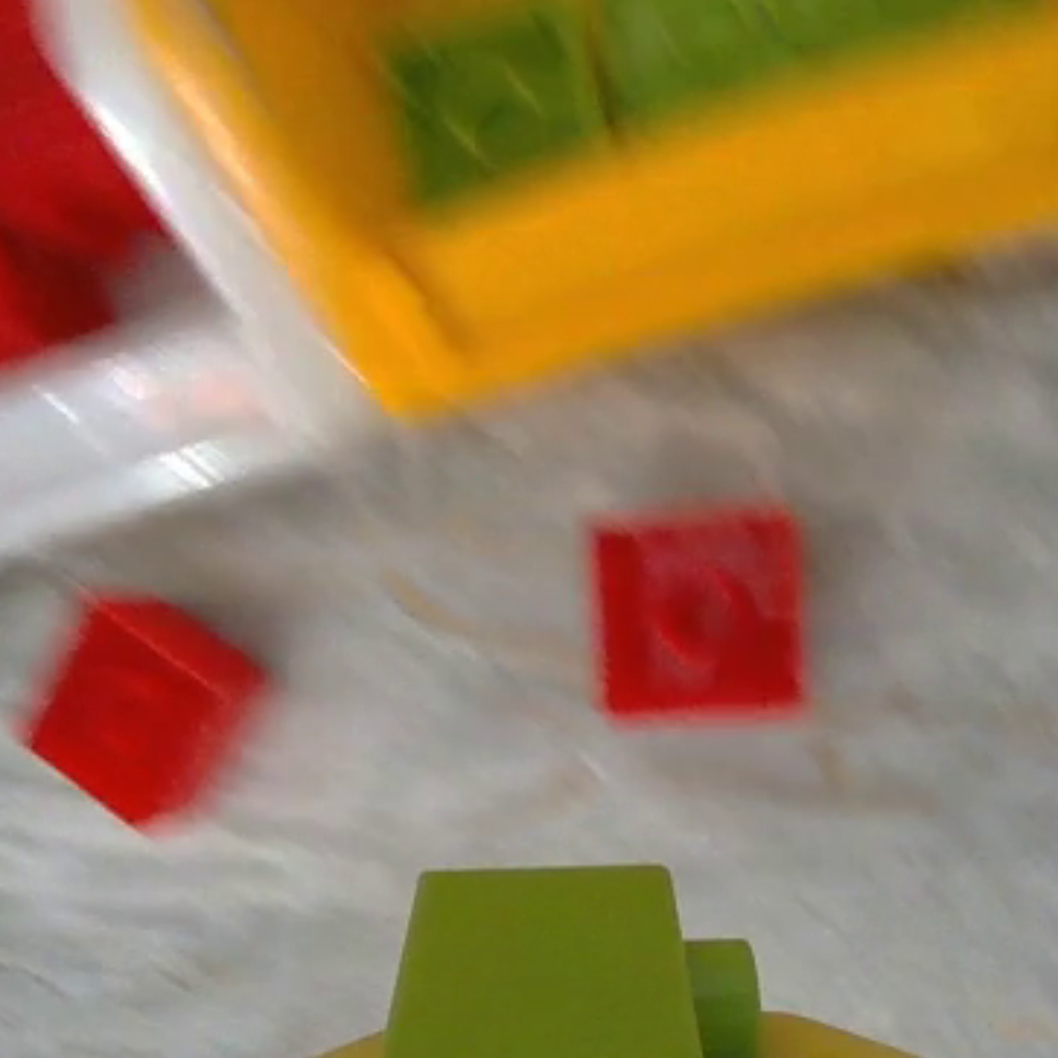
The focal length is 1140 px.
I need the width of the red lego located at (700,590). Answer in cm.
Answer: 3.1
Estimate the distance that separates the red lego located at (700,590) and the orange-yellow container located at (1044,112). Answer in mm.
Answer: 79
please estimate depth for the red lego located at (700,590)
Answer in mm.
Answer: 176
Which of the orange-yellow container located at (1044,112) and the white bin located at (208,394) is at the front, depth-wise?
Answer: orange-yellow container
